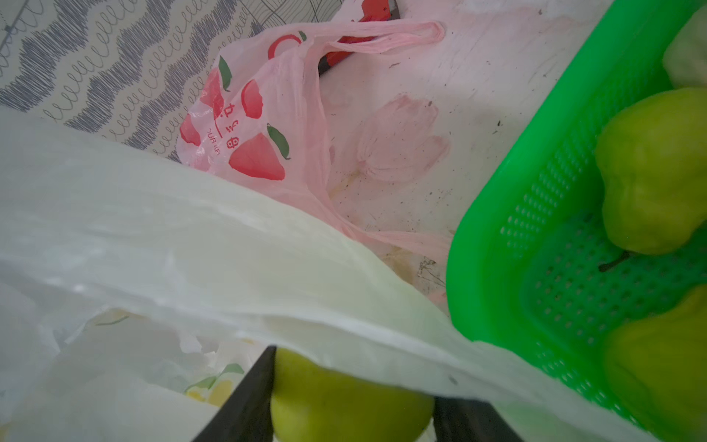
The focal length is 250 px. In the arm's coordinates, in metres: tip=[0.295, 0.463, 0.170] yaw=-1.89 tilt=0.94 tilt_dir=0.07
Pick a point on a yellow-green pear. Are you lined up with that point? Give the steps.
Yellow-green pear: at (343, 394)
Going straight down, the gripper lands at: (351, 357)
Offset right in the picture: about 0.007 m, ignoring height (the point only appears left of the landing spot because of the viewpoint)
Offset up in the picture: about -0.007 m
Picture right, in the arm's axes = (cos(yaw), sin(yaw)) = (cos(-1.89), sin(-1.89)) = (-0.314, -0.949)
Picture up, in the arm's axes = (-sin(yaw), cos(yaw)) = (0.949, -0.314)
Move = offset right * picture right + offset up * picture up = 0.007 * (-0.314, -0.949) + (-0.007) * (0.949, -0.314) = (-0.009, -0.004) m
New position = tip + move = (0.295, 0.463) + (-0.009, -0.004) = (0.286, 0.459) m
Distance to move = sqrt((-0.009)^2 + (-0.004)^2) = 0.010 m
Lined up (within 0.02 m)? 0.010 < 0.02, so yes
